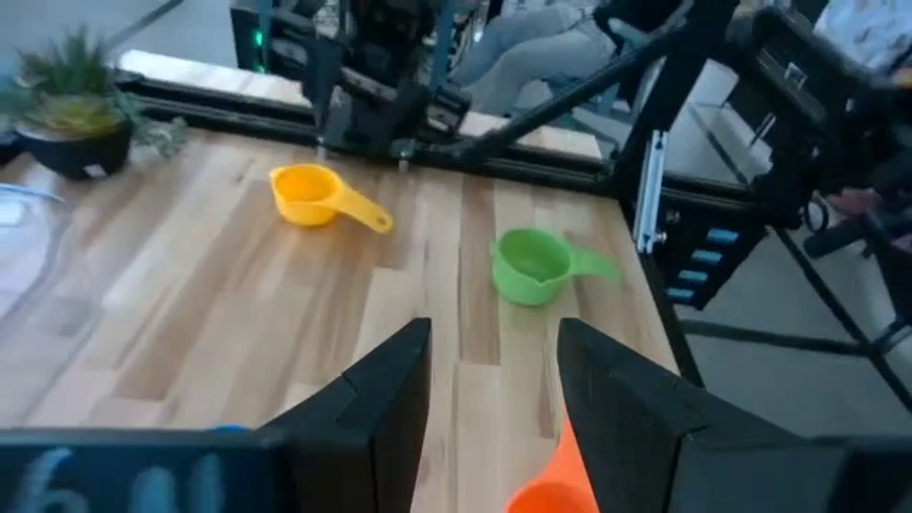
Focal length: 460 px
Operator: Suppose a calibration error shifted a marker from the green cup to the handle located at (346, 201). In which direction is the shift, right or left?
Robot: Left
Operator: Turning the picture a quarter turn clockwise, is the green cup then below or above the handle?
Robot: Below
